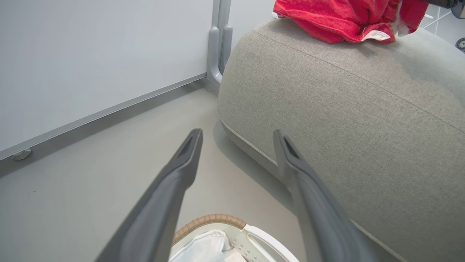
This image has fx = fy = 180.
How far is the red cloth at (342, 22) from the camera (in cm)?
28.3
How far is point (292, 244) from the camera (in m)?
0.370
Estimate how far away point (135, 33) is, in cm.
41.0
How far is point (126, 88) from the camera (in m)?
0.470
